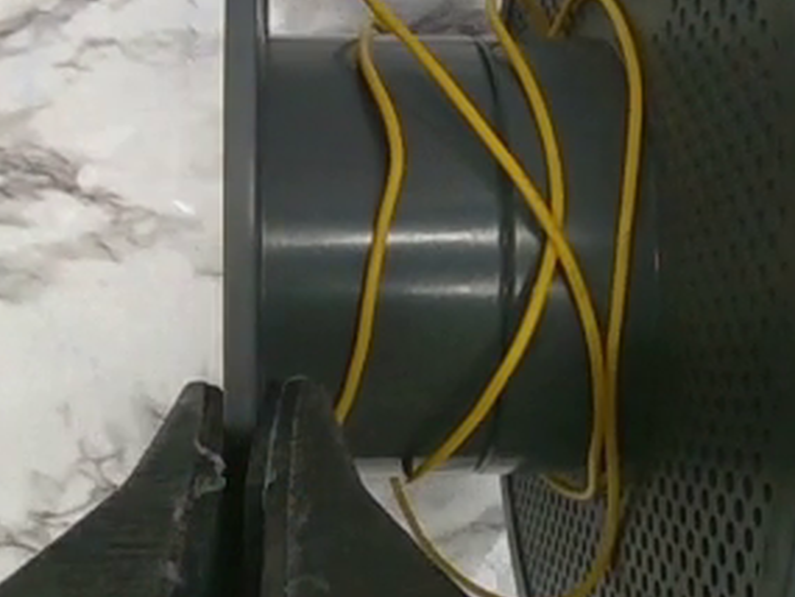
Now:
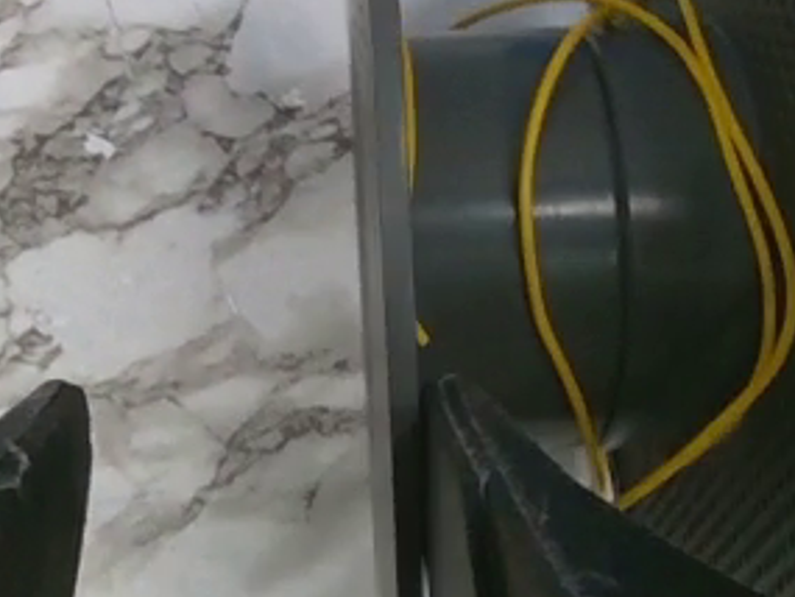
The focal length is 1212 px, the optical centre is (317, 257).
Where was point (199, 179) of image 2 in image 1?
out of view
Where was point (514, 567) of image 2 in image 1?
on the gripper
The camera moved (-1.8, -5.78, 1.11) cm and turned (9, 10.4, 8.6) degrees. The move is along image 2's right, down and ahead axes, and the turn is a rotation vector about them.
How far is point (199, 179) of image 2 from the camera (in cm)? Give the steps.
In image 1: out of view, so can't triangulate
Estimated depth ≈ 33.5 cm
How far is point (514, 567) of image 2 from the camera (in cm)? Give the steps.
In image 1: it moves with the camera, so can't triangulate
Estimated depth ≈ 8.9 cm
